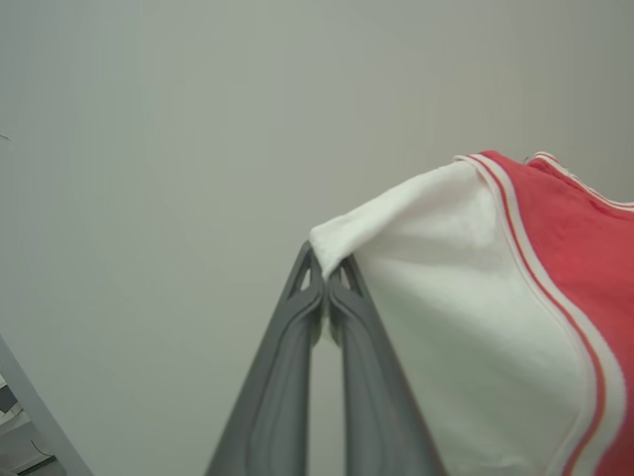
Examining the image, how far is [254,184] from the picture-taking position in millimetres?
339

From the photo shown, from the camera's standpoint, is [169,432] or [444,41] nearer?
[444,41]

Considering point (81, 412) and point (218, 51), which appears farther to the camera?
point (81, 412)

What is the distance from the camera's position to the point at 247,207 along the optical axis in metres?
0.342

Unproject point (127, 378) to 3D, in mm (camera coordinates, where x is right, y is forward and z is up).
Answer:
(-216, 363, -160)

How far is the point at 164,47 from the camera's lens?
12.81 inches

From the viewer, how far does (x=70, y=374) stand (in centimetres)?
35.9

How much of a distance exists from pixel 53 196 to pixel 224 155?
0.626 ft

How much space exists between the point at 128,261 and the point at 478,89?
1.377ft

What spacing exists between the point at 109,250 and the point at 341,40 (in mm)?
331

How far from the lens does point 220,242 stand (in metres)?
0.346

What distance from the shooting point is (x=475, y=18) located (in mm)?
335

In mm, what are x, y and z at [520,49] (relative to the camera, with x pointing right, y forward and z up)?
(219, 336, 203)

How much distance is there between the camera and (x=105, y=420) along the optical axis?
36.9 cm

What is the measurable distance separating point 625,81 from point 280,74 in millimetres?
386

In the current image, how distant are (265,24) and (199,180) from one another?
0.174m

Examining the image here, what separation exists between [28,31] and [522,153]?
574mm

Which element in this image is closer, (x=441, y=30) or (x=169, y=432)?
(x=441, y=30)

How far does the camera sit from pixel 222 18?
32.3 centimetres

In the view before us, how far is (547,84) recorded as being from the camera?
342mm

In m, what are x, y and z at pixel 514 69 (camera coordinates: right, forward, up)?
(0.213, 0.338, 0.182)
